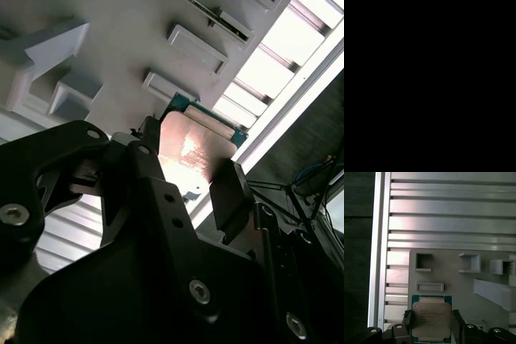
<question>Of the surface at (344, 273) and the cpu located at (432, 317), which is a longer way from the camera?</question>
<answer>The surface at (344, 273).</answer>
<question>Where along the depth axis is the surface at (417, 303), counting from the camera? Roughly is fine.</question>
<answer>6 inches.</answer>
<question>Checking: how far is the grey holder located at (452, 277) from my camera right now? Roughly is fine.</question>
<answer>12 inches.</answer>
<question>From the camera, how far is the surface at (486, 295)? Roughly is fine.</question>
<answer>10 inches.</answer>
<question>What is the distance between the camera and the surface at (471, 259)? Roughly is fine.</question>
<answer>12 inches.</answer>
<question>More than 27 inches between the camera and the surface at (483, 262)?</question>
<answer>No.</answer>
<question>Find the real distance, not the image one, between the cpu located at (432, 317) and the grey holder located at (452, 277). Roughly is fine.</question>
<answer>6 inches.</answer>
